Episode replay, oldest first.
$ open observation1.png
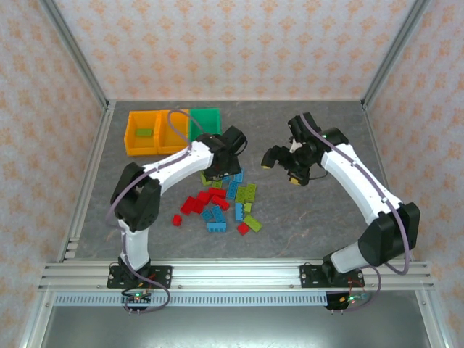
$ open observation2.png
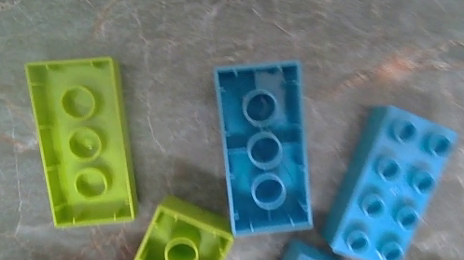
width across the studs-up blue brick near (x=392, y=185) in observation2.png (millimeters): 36
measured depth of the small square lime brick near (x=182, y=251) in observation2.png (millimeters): 149
